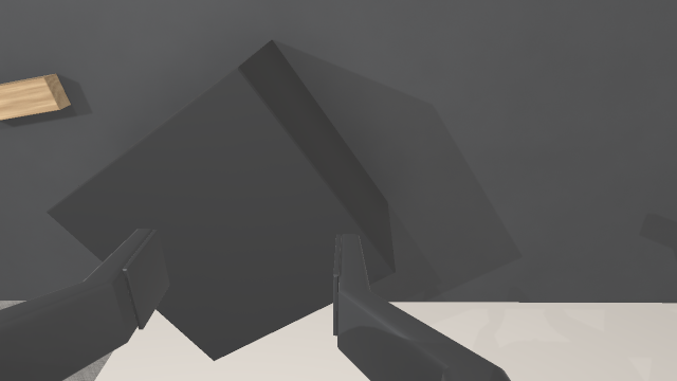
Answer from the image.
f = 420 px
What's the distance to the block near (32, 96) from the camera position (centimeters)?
26.7 cm
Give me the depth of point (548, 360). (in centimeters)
68.8 cm
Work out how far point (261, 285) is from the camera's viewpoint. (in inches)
9.5 in
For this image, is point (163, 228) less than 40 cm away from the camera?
yes
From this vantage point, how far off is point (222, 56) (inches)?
10.3 in
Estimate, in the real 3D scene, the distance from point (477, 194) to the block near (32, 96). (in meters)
0.300 m
